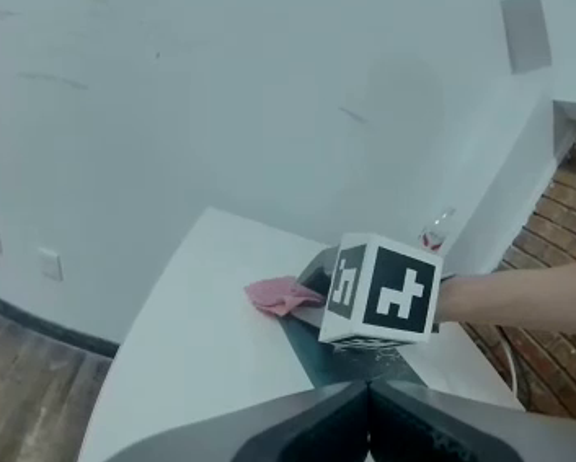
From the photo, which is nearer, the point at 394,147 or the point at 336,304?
the point at 336,304

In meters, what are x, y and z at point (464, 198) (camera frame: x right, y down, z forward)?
(0.475, -0.106, 0.568)

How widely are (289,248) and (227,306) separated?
0.754 ft

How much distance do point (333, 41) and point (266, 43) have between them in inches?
5.92

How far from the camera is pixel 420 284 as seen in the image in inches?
6.03

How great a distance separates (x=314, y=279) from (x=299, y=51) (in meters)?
0.53

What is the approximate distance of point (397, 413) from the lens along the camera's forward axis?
0.07 metres

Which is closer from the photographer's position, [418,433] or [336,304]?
[418,433]

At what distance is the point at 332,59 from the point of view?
531mm

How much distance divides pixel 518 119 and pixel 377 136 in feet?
1.28

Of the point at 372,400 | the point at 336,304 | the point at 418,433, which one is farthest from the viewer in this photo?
the point at 336,304

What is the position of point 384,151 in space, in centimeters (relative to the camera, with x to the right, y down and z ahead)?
(24.2, -21.8, 60.9)

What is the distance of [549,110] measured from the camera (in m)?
0.40

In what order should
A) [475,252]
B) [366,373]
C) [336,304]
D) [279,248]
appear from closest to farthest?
[336,304], [366,373], [279,248], [475,252]

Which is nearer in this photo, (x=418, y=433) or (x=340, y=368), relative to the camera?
(x=418, y=433)

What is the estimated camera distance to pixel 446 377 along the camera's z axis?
0.938 feet

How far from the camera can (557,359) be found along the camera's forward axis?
301 mm

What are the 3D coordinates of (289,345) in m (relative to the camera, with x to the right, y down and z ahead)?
(-0.003, 0.134, 0.278)

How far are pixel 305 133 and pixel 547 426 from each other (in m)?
0.64

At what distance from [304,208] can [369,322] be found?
0.54m

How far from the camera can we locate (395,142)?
0.60 m

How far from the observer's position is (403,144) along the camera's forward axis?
60.1cm

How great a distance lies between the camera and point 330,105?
57.2cm
